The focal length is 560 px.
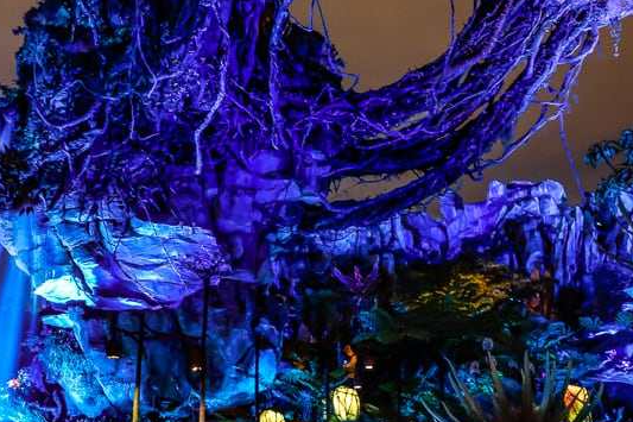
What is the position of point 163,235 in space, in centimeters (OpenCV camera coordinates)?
(-464, 75, 1664)

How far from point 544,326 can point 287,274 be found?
10715 millimetres

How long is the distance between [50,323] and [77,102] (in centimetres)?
1032

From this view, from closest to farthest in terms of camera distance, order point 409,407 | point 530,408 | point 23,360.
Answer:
point 530,408 → point 409,407 → point 23,360

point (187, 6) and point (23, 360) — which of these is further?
point (23, 360)

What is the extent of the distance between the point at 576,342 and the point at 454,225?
951 centimetres

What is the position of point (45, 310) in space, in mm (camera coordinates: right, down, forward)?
(-11066, 4089, 22134)

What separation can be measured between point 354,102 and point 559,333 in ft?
46.0

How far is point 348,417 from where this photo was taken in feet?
51.3

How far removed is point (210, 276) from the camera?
18071 millimetres

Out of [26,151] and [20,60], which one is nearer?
[26,151]

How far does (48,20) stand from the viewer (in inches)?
685

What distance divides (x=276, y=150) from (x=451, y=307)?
10.5m

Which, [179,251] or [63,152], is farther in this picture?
[179,251]

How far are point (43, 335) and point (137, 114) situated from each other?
14.4 metres

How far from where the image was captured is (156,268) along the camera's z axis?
1768cm

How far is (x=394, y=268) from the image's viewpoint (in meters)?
28.8

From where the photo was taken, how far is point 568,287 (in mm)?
29307

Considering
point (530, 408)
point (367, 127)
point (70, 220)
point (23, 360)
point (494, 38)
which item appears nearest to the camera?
point (530, 408)

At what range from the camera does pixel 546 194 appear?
104ft

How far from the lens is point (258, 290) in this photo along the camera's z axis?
2029 centimetres

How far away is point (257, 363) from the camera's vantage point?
53.1 feet

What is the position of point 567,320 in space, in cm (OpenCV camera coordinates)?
(1156, 504, 2797)
